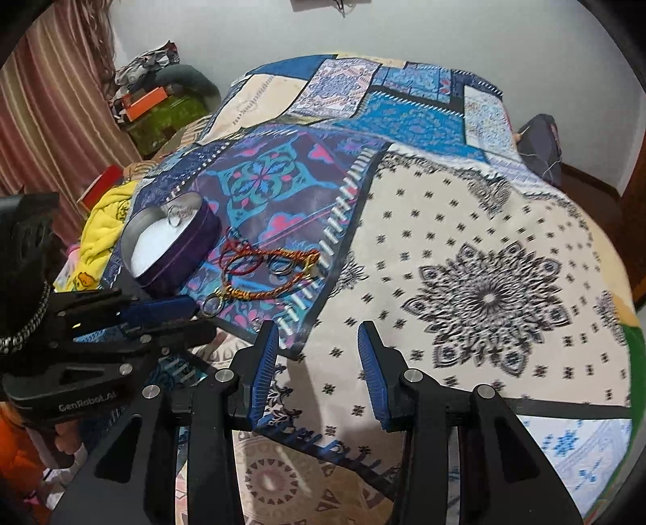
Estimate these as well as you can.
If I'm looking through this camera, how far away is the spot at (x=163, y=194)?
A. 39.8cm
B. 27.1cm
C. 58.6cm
B
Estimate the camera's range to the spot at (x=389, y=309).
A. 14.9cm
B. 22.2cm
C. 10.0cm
A
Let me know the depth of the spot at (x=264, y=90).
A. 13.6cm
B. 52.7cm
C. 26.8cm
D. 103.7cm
B
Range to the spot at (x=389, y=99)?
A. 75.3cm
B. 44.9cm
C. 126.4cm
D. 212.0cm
B
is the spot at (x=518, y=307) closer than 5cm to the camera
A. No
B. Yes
A
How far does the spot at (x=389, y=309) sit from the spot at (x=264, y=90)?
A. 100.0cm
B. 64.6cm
B
